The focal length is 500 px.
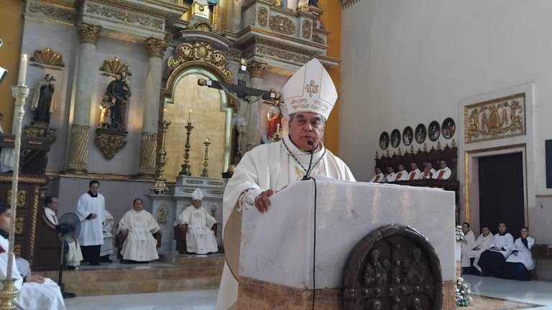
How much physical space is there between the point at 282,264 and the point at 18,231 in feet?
22.1

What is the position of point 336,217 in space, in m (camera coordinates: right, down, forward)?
(0.19, 0.19, 1.55)

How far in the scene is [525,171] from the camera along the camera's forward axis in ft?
36.3

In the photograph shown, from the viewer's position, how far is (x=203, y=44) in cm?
1390

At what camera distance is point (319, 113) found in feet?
8.40

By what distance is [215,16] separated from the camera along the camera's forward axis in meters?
15.1

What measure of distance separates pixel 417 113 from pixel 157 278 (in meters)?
8.62

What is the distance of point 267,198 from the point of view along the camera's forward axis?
1.87 m

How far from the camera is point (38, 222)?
24.7 feet

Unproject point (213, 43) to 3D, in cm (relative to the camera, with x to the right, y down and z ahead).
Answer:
(-174, -314, 1402)

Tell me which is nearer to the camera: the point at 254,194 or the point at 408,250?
the point at 408,250

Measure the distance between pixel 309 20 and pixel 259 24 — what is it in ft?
5.95

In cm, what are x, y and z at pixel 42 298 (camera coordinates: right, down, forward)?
(-218, 134, 466)

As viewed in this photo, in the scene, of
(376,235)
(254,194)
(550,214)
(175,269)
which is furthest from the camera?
(550,214)

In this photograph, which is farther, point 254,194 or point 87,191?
point 87,191

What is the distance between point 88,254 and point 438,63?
9.78 metres

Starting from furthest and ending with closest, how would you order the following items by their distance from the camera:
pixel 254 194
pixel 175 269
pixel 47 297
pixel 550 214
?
pixel 550 214, pixel 175 269, pixel 47 297, pixel 254 194

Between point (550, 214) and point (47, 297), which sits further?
point (550, 214)

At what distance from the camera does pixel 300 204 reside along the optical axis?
62.2 inches

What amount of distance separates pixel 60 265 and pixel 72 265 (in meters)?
0.98

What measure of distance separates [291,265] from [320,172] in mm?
1200

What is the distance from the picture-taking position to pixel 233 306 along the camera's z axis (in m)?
2.50

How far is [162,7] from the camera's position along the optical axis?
1230cm
